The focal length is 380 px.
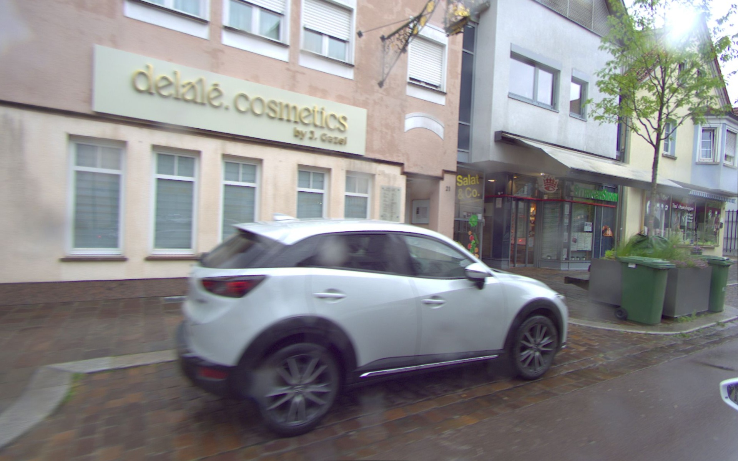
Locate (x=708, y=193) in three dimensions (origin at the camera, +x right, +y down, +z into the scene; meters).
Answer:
(14.95, -1.70, 16.83)

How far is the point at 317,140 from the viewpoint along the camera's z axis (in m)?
7.98

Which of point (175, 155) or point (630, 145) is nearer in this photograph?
point (175, 155)

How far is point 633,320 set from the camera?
6.28 meters

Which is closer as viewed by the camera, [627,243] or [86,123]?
[86,123]

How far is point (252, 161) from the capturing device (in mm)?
7513

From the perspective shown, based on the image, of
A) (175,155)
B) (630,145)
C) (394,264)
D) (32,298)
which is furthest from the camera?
(630,145)

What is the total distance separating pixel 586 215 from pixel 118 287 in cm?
1416

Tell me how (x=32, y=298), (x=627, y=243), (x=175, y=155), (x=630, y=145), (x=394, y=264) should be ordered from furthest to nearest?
(x=630, y=145) → (x=627, y=243) → (x=175, y=155) → (x=32, y=298) → (x=394, y=264)

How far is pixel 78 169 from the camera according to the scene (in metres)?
6.13

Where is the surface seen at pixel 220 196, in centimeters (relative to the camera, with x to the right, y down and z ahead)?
(-289, -67, 723)

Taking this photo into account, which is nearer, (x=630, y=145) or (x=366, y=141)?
(x=366, y=141)

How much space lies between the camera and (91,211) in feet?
20.5

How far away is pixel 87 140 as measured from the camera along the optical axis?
614 cm

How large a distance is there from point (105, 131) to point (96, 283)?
93.2 inches

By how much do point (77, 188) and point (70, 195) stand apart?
0.15m

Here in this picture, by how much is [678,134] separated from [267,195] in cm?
1757

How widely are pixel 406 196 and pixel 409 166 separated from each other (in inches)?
68.6

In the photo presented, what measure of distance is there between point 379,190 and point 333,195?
126 centimetres

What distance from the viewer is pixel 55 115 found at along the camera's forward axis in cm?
575

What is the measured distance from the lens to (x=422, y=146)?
959cm

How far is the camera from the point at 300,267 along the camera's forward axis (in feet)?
9.08

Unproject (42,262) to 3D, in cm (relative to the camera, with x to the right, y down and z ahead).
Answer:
(-500, 44, 575)
